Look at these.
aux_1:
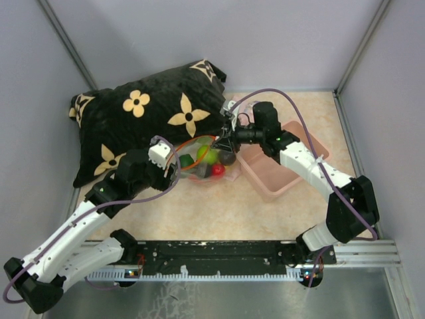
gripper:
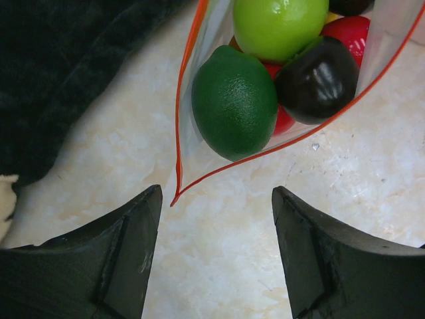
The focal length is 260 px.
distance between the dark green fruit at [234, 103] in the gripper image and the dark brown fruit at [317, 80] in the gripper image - 6 cm
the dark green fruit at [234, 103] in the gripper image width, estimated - 7 cm
